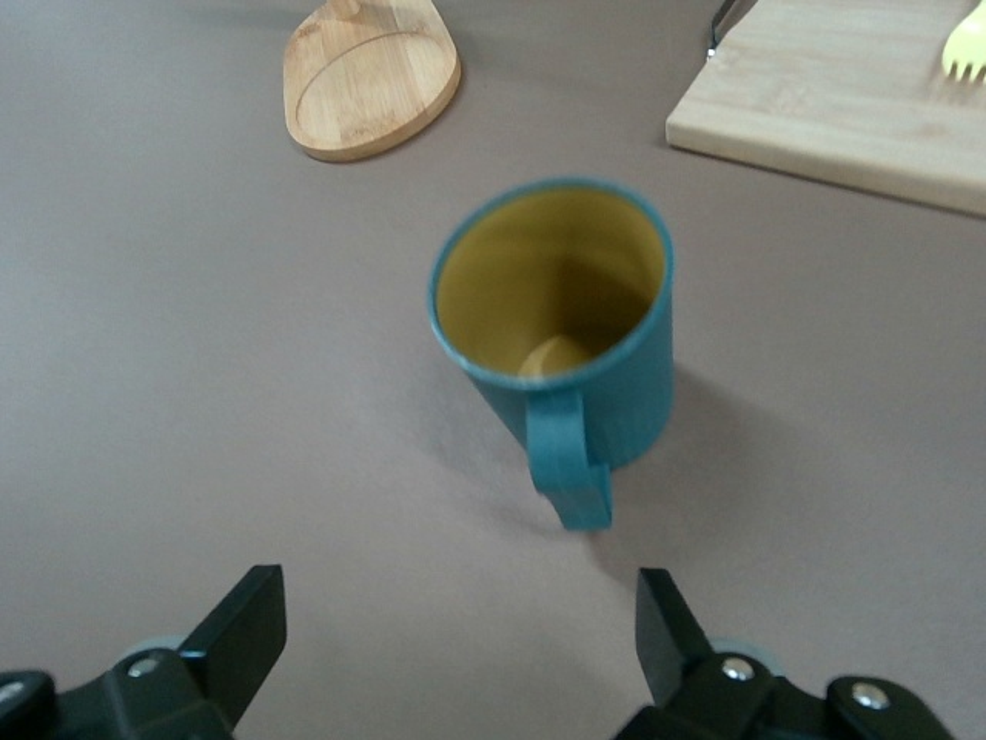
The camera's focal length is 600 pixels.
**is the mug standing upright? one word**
Yes

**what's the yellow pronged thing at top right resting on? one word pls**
Board

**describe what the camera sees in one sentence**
A blue mug with a yellow inside stands on a grey surface between two black gripper fingers, with a small wooden piece and a wooden board with a yellow fork-like utensil behind it.

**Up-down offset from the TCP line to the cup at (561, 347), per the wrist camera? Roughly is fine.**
0.07 m up

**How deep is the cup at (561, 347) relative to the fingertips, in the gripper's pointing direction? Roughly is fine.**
0.13 m

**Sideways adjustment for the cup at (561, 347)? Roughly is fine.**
0.04 m right

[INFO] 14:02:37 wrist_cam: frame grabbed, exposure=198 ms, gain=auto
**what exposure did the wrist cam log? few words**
198 ms

